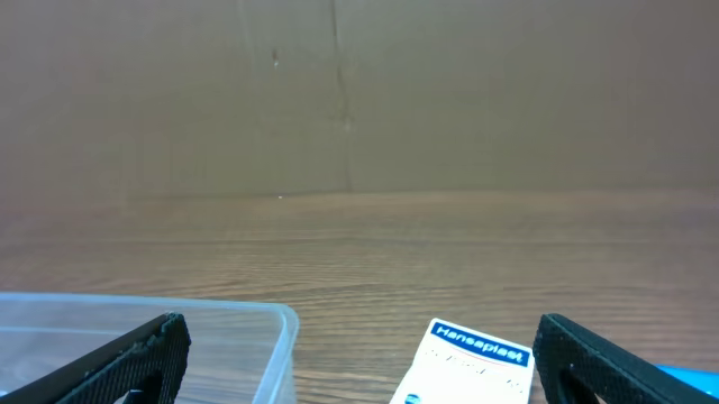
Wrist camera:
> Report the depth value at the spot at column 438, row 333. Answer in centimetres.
28.8
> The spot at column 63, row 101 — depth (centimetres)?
63.4
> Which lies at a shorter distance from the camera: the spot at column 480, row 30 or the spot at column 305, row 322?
spot at column 305, row 322
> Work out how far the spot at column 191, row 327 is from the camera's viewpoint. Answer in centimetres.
25.7
